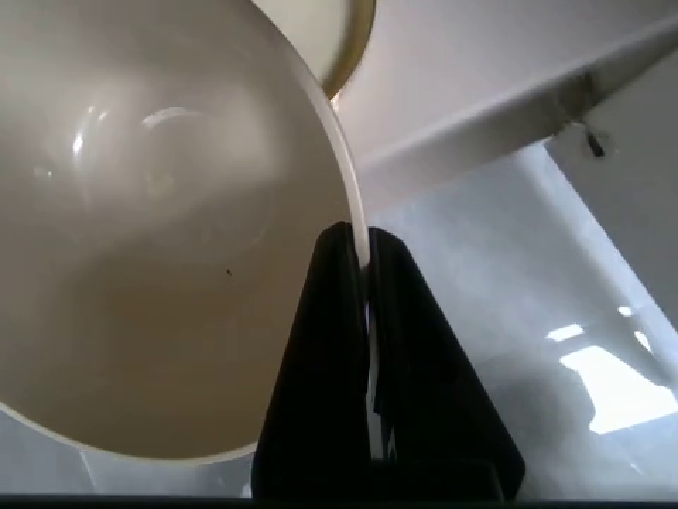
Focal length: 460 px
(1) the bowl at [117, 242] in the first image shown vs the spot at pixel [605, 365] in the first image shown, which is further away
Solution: The spot at pixel [605, 365] in the first image shown.
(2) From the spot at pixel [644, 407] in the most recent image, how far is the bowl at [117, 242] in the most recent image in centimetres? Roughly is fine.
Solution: 67 cm.
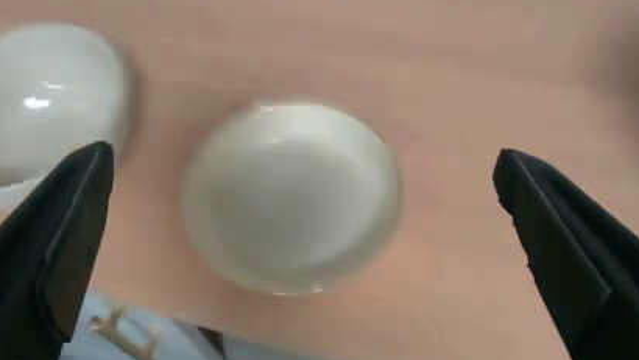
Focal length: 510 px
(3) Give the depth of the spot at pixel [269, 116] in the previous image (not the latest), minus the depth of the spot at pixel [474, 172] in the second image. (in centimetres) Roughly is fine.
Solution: -19 cm.
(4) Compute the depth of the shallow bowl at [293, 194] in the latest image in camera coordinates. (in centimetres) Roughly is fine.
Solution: 34 cm.
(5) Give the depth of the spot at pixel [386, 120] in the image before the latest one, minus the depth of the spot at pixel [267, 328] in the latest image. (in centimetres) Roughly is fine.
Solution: -4 cm.
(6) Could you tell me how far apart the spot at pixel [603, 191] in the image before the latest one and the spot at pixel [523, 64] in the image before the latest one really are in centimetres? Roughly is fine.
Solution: 22 cm.
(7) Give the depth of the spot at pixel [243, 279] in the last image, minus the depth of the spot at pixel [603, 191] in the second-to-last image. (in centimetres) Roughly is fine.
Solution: -9 cm.
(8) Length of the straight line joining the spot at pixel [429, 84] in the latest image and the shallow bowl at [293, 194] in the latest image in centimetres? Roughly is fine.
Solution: 14 cm.
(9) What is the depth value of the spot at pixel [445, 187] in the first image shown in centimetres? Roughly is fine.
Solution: 63 cm.
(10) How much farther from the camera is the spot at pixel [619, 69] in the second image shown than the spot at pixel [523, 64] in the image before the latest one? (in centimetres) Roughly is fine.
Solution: 16 cm.
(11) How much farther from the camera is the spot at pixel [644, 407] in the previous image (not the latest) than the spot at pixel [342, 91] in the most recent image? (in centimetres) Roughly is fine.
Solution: 21 cm.
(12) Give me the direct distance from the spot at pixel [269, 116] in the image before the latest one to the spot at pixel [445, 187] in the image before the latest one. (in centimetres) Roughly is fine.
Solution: 50 cm.
